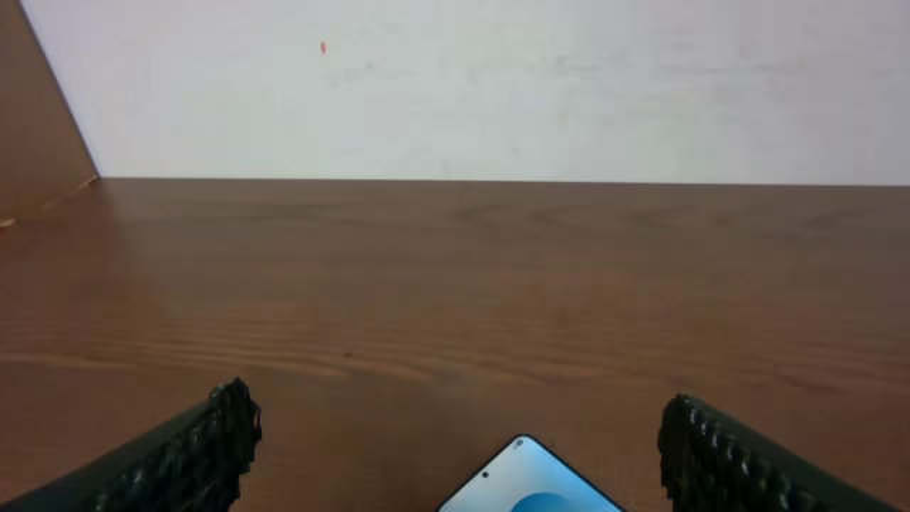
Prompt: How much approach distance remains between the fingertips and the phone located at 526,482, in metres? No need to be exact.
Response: 0.10

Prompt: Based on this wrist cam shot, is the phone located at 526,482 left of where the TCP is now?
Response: No

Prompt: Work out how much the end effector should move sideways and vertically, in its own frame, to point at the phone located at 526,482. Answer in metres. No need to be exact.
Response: right: 0.04 / down: 0.14

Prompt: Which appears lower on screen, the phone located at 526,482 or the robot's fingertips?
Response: The phone located at 526,482

